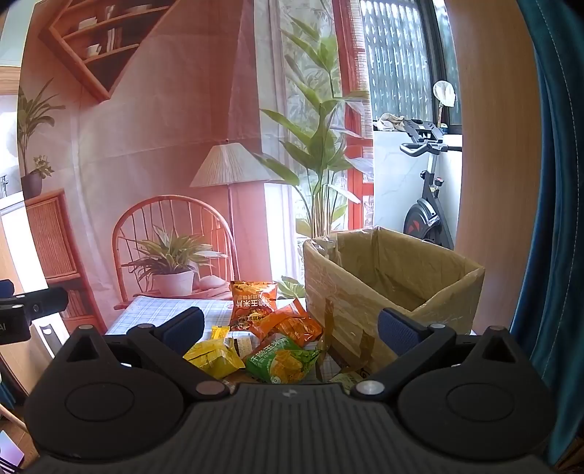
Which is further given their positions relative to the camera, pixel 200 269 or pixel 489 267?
pixel 200 269

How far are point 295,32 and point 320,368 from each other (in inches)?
35.54

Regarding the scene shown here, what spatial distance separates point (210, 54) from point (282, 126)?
1.031 feet

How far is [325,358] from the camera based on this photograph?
19.44 inches

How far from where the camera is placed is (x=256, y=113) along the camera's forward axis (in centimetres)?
71.5

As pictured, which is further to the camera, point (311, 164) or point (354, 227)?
point (354, 227)

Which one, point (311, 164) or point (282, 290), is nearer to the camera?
point (311, 164)

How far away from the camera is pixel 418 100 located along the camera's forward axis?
1674mm

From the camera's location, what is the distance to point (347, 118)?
785 mm

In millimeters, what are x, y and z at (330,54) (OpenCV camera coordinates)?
(131, -594, 704)

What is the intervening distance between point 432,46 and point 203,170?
1.953m

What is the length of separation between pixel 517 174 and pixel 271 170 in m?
0.645

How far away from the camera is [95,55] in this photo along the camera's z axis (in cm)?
50.8

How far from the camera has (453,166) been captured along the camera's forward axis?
1342mm

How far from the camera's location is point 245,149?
741mm

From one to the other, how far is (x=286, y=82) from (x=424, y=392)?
831mm

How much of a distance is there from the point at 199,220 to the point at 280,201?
25.2 centimetres

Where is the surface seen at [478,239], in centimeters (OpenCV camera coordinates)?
(44.5, -0.8, 52.6)

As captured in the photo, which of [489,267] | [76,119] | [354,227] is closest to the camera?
[489,267]

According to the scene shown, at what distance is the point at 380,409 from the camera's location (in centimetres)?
4.7

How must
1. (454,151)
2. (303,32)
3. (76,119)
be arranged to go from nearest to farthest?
(76,119)
(303,32)
(454,151)

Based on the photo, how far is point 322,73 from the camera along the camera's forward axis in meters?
0.721

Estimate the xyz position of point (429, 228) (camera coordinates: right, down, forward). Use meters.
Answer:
(0.751, -0.074, 1.309)
